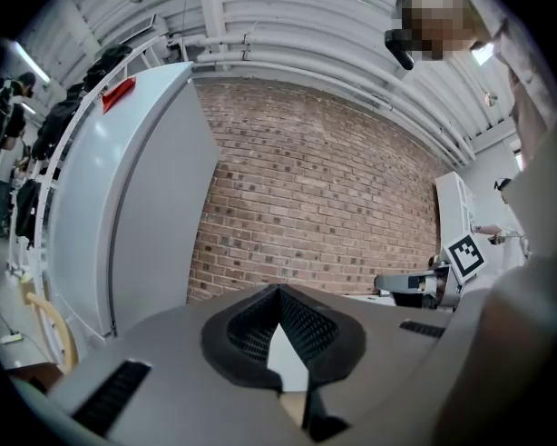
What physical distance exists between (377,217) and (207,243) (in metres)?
1.180

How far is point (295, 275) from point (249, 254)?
0.987 ft

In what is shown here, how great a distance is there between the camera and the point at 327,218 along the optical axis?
33.43 inches

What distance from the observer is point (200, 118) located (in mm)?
443

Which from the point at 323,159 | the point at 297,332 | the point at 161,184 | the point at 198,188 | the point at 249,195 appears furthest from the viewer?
the point at 323,159

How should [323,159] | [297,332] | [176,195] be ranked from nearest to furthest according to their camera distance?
1. [297,332]
2. [176,195]
3. [323,159]

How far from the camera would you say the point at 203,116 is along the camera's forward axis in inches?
18.15

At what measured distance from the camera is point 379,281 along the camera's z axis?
20.6cm

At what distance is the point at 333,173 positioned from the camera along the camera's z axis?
0.894m

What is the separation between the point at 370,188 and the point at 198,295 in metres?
1.397

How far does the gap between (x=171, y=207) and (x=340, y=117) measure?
4.660 feet

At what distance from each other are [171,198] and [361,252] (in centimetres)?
109.0

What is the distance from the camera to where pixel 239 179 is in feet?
2.704

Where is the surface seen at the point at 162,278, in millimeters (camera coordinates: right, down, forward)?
(-461, 226, 431)

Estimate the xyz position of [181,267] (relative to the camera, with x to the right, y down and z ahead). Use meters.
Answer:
(-0.477, 0.224, 0.580)

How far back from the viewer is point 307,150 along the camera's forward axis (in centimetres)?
89.6

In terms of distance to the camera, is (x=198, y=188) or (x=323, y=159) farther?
(x=323, y=159)

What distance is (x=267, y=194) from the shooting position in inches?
32.65

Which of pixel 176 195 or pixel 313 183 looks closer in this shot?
pixel 176 195

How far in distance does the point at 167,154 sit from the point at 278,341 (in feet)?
2.206

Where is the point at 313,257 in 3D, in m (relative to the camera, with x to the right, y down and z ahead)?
(0.213, 0.212, 0.812)

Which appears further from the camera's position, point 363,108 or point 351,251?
point 363,108

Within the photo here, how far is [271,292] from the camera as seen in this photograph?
9.6cm
